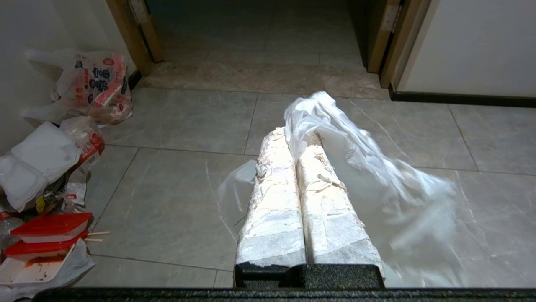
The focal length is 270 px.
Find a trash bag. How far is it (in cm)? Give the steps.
Location: (92, 91)
Endpoints: (77, 112), (80, 52)
Apparent span = √((80 − 77)² + (112 − 52)²) = 60 px
Real span ≈ 22.9 cm
Depth = focal length × real span / apparent span = 270 × 22.9 / 60 = 103.0 cm
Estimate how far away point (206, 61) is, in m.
1.409
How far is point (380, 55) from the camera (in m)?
1.208
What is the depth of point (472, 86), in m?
1.067
